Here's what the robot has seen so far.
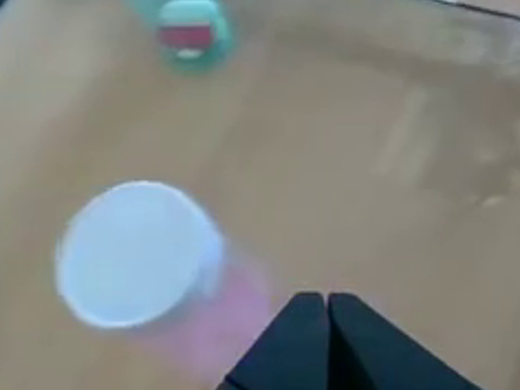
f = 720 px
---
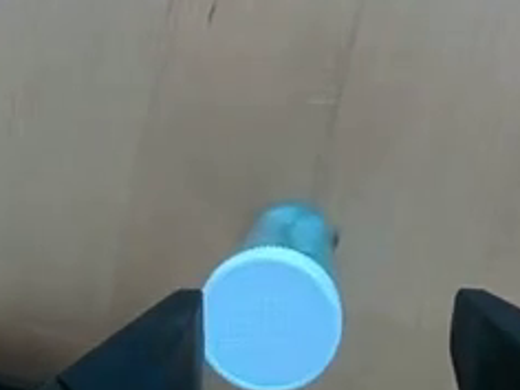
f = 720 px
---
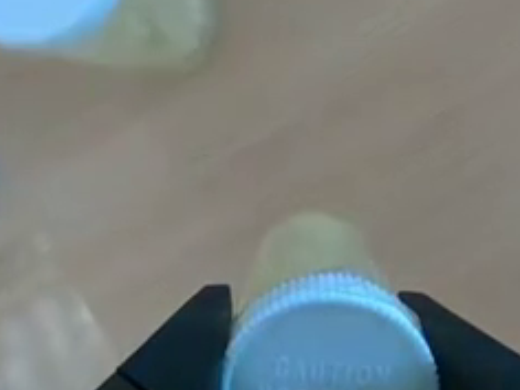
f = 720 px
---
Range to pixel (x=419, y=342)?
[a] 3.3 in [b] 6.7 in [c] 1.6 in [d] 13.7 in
a

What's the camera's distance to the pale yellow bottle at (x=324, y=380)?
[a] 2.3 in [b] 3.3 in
b

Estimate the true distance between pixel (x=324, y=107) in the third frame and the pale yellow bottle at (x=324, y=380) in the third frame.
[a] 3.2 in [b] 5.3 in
a

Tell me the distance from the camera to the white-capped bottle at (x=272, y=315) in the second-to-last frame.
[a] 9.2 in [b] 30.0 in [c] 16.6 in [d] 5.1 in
d

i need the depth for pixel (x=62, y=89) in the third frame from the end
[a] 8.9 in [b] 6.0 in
a

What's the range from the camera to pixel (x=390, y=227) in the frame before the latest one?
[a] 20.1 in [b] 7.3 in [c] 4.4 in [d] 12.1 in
b

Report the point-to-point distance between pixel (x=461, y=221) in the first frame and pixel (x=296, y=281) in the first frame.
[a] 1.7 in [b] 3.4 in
a

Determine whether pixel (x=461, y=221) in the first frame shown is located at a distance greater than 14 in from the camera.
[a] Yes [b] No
b

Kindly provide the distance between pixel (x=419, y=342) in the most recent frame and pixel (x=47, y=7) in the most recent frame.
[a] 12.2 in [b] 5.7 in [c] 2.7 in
c

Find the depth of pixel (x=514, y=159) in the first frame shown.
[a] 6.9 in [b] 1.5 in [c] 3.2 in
a

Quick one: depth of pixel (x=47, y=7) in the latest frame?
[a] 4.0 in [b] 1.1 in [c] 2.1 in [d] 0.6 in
a

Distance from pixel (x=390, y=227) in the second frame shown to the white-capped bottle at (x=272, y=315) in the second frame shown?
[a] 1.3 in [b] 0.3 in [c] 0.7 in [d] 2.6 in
d

